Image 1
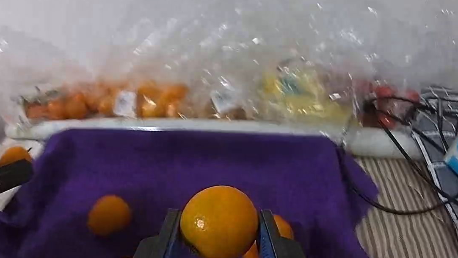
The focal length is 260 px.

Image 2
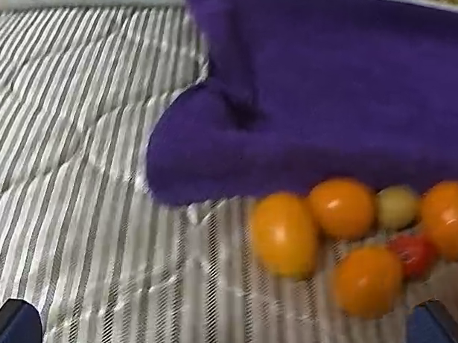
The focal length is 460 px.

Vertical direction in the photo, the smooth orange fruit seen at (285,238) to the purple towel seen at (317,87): up.
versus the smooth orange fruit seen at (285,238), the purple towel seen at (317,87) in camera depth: farther
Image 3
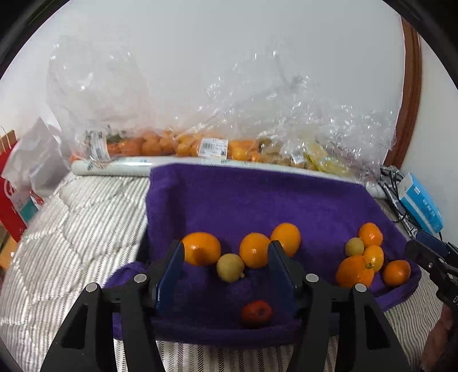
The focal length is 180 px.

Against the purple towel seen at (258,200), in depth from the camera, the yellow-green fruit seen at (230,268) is closer.
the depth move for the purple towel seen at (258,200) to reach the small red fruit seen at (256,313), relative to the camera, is closer
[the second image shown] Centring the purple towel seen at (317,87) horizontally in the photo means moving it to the left.
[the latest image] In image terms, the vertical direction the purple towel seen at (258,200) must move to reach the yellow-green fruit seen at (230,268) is down.
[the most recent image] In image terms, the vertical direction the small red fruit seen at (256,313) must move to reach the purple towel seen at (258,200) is up.
